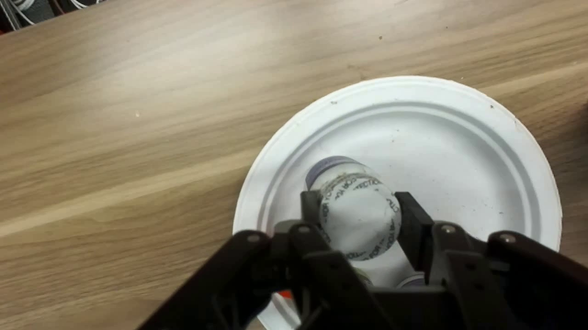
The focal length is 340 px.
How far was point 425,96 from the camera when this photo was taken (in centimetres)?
20.6

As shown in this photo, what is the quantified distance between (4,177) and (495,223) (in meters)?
0.352

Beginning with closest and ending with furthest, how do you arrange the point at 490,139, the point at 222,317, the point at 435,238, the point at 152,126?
the point at 222,317, the point at 435,238, the point at 490,139, the point at 152,126

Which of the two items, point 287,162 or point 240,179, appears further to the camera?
point 240,179

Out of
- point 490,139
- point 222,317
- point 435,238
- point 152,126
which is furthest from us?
point 152,126

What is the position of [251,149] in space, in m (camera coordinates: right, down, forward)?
(-0.031, -0.013, 0.235)

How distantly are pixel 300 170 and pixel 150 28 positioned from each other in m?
0.136

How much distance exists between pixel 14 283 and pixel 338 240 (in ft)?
0.855

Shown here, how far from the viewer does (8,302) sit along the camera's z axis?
0.860 feet

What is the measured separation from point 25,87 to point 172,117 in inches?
4.00

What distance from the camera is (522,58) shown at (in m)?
0.220

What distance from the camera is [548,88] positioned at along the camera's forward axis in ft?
0.732

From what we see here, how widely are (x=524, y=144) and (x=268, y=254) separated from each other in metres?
0.185

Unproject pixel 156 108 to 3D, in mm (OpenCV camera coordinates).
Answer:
(-95, -40, 231)

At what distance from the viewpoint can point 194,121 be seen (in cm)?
23.2

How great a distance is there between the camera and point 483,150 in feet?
0.716

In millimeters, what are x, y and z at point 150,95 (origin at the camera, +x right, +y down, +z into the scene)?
(-99, -49, 229)

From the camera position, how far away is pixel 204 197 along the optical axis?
0.242 m

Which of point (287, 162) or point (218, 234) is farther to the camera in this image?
point (218, 234)

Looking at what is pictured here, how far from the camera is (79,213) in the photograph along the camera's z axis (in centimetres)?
24.7

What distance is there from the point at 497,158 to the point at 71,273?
31.4 centimetres

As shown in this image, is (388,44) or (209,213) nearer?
(388,44)

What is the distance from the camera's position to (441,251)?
0.356 feet
